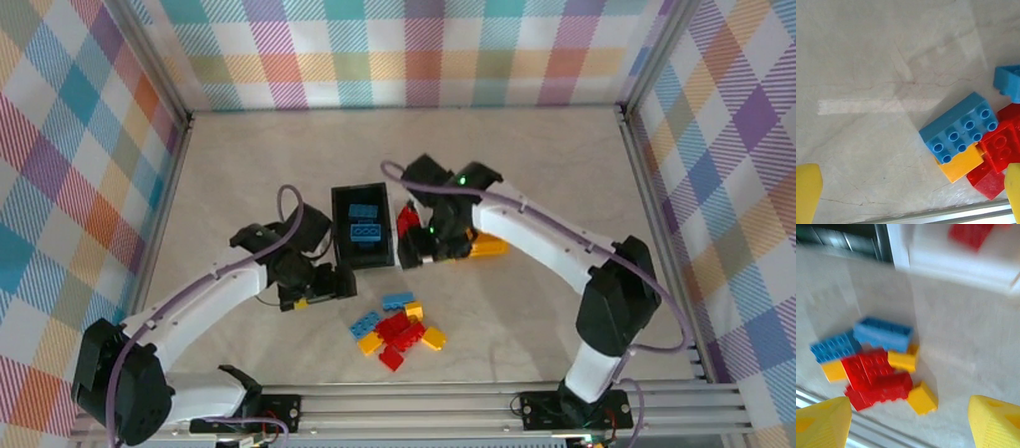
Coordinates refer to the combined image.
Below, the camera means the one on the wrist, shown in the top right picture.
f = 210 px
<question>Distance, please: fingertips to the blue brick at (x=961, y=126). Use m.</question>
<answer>0.097 m from the fingertips.</answer>
